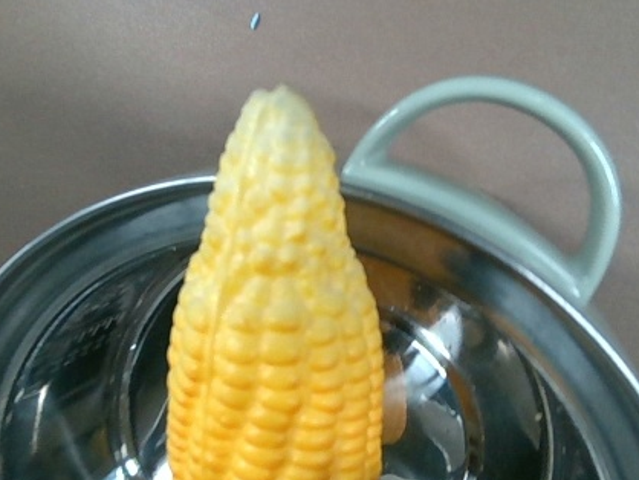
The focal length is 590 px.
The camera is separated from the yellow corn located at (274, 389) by 3.9 inches.
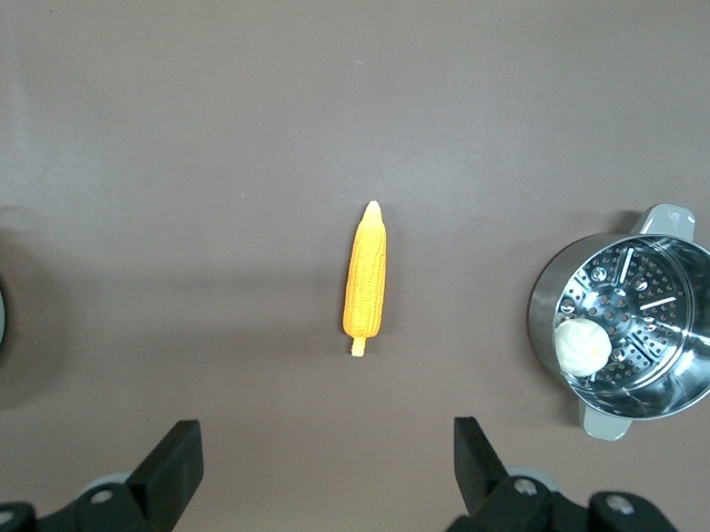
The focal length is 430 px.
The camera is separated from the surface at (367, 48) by 22.2 inches.
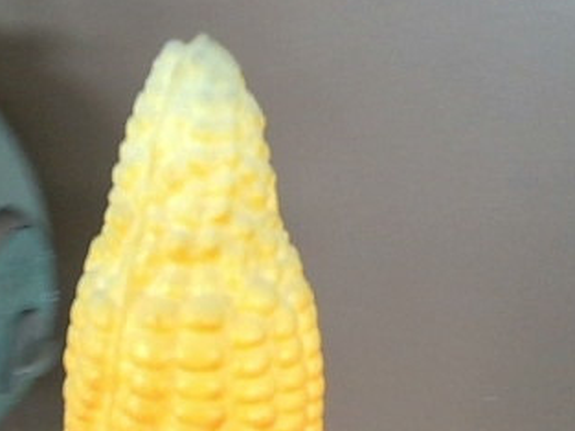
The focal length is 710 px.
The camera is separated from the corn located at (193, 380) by 3.7 inches.
